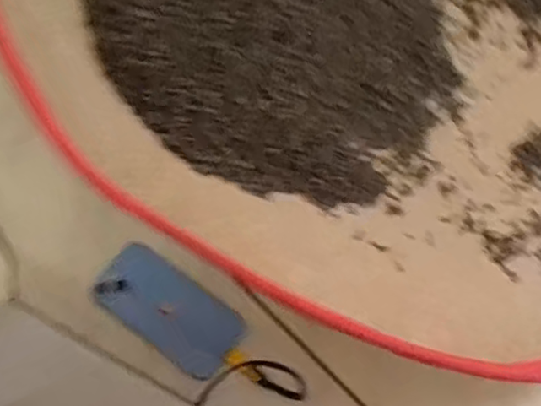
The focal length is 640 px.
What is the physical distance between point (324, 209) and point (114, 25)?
28.4 centimetres

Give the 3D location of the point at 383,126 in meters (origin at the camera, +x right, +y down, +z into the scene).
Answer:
(0.124, -0.084, 0.699)

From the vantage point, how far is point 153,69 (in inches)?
24.83

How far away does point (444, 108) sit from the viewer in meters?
0.718

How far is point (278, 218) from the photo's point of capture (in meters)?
0.626

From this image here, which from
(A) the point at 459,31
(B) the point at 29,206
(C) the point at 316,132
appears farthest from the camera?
(A) the point at 459,31

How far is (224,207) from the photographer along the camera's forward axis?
61.3 cm

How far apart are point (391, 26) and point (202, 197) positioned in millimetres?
311

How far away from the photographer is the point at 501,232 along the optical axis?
656 millimetres

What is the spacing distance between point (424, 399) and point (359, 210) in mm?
193

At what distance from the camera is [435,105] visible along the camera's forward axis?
0.718 m

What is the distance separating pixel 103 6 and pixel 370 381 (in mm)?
466

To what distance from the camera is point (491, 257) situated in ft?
2.092

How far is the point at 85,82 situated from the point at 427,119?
0.369 meters

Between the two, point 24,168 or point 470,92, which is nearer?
point 24,168

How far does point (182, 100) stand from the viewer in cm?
63.3

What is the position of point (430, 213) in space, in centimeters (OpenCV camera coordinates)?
(16.7, 1.1, 66.5)

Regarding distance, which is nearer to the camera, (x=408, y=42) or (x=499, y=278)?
(x=499, y=278)

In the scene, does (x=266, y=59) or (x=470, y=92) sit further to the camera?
(x=470, y=92)

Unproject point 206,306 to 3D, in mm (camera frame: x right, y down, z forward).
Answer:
(-62, 100, 610)

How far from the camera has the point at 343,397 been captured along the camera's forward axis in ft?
1.965

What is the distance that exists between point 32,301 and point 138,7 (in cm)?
31.1

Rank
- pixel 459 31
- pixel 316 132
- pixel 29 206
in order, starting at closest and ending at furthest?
pixel 29 206
pixel 316 132
pixel 459 31
